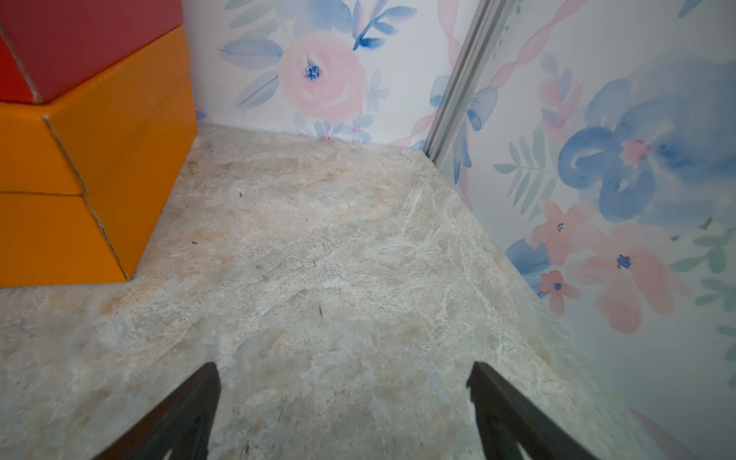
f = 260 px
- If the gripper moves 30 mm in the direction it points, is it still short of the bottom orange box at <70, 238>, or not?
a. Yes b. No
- a
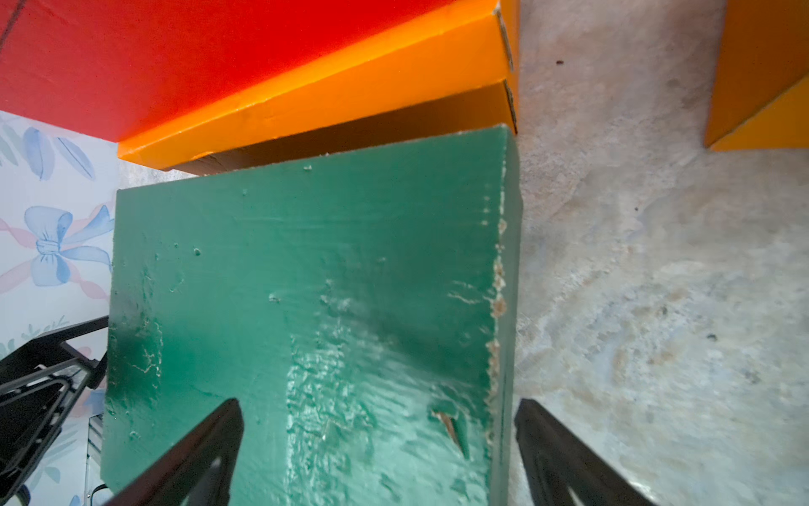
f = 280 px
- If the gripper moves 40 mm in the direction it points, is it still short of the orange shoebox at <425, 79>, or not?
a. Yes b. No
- a
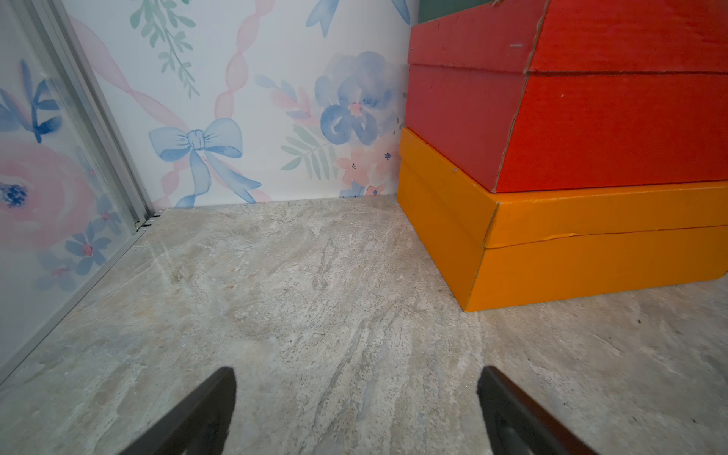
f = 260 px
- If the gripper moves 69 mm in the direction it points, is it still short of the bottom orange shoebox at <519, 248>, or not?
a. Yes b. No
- a
